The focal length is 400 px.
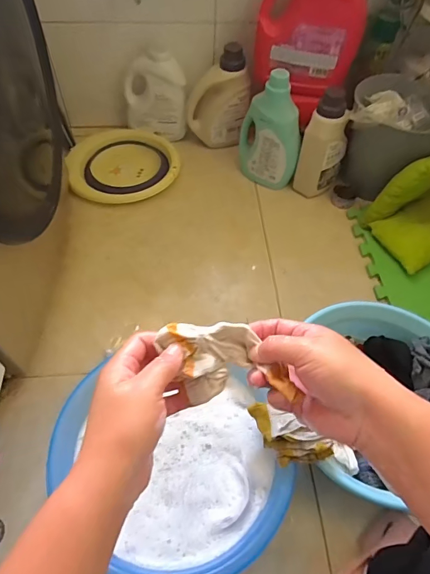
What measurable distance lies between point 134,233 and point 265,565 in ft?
2.484

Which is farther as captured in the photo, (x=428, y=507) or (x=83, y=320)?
(x=83, y=320)

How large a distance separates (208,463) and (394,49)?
1.143 meters

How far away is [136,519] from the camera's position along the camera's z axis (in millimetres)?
591

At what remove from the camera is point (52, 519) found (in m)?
0.223

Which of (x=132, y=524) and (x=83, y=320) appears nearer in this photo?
(x=132, y=524)

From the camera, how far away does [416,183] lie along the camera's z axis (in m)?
0.920

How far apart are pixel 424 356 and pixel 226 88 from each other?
0.872 m

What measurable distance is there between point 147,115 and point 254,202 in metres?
0.408

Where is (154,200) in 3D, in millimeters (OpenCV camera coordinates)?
(-166, -238, 1101)

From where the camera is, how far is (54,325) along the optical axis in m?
0.831

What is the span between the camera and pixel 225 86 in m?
1.129

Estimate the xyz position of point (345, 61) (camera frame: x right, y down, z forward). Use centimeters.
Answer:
(32.6, -56.3, 100.0)

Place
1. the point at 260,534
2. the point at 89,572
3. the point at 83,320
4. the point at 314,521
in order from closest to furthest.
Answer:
the point at 89,572 → the point at 260,534 → the point at 314,521 → the point at 83,320

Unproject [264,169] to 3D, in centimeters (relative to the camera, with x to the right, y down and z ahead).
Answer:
(13.6, -32.4, 110.5)

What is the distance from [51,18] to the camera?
107.8 cm

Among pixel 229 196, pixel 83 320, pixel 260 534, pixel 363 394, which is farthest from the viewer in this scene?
pixel 229 196

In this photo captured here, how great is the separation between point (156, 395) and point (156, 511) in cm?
42.2

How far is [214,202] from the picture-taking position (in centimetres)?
107.0

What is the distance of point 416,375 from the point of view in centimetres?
73.0

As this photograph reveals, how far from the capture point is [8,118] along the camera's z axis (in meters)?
0.814

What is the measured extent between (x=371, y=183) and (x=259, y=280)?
0.448 meters

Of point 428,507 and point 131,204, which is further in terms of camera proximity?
point 131,204
